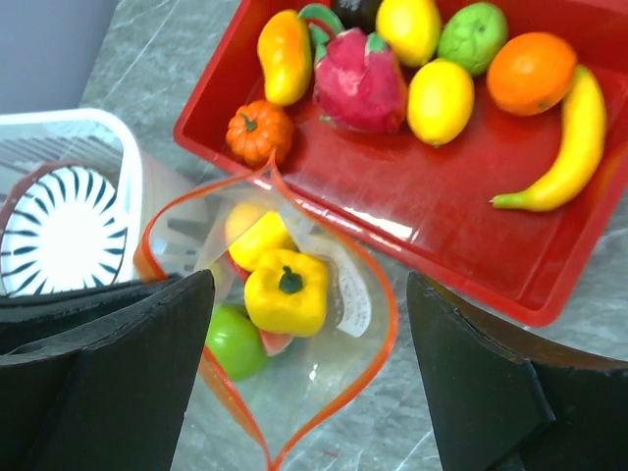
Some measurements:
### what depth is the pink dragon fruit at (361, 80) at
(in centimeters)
37.8 centimeters or so.

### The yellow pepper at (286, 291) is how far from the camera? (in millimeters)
I'd estimate 319 millimeters.

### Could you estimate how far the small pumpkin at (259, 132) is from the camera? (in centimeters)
The depth is 44.2 centimeters.

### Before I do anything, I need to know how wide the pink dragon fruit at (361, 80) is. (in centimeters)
Just about 9.0 centimeters.

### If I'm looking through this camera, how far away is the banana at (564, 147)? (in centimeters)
The camera is 36.8 centimeters from the banana at (564, 147).

